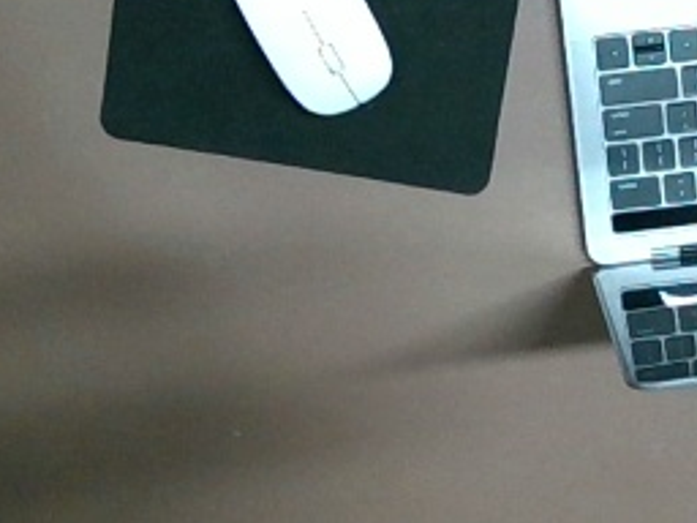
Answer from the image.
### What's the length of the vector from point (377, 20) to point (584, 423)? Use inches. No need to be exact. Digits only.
10

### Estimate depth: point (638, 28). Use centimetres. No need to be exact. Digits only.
52

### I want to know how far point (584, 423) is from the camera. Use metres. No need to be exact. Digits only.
0.57

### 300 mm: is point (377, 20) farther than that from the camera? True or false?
true

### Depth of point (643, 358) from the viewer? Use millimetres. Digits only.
402

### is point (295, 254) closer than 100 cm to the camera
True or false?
true

